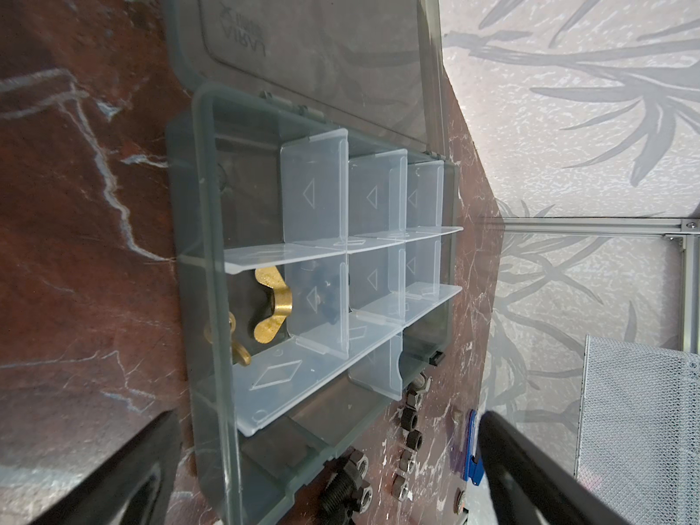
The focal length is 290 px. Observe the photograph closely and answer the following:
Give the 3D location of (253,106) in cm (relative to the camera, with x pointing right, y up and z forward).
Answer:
(-4.2, 6.4, 12.5)

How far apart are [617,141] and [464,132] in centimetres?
26.5

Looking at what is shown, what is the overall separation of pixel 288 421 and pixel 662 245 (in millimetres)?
919

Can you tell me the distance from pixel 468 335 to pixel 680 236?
0.52 m

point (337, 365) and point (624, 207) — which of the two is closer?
point (337, 365)

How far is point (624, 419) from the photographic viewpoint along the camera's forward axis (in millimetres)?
671

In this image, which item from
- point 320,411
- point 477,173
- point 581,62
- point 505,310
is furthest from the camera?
point 505,310

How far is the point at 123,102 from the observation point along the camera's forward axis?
12.4cm

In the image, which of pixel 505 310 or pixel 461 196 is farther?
pixel 505 310

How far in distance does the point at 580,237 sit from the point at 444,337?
0.68 m

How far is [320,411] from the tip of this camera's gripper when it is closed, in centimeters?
15.3

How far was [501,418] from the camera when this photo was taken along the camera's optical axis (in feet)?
0.29

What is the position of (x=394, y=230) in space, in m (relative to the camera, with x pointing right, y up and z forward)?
(0.034, 0.023, 0.230)

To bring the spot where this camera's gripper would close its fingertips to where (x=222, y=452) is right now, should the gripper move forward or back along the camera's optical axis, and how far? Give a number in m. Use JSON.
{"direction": "forward", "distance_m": 0.034}

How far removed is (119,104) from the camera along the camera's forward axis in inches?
4.82

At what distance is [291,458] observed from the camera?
183mm

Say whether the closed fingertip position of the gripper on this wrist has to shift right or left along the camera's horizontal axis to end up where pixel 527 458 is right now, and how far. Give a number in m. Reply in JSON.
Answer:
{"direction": "right", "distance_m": 0.050}

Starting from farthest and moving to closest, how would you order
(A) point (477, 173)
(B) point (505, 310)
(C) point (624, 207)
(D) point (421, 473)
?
(B) point (505, 310) → (C) point (624, 207) → (A) point (477, 173) → (D) point (421, 473)

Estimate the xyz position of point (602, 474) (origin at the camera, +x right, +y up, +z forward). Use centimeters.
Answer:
(53.6, -42.2, 66.1)

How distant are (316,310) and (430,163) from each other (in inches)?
6.91

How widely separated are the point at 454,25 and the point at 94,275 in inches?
18.61

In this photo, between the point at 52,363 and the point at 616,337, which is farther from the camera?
the point at 616,337

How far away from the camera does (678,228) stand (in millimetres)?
695

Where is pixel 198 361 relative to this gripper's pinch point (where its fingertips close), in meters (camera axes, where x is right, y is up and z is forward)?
(-0.071, 0.003, 0.052)

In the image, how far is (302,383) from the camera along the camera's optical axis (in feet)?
0.51

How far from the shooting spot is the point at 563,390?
2.456ft

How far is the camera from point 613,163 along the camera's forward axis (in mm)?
584
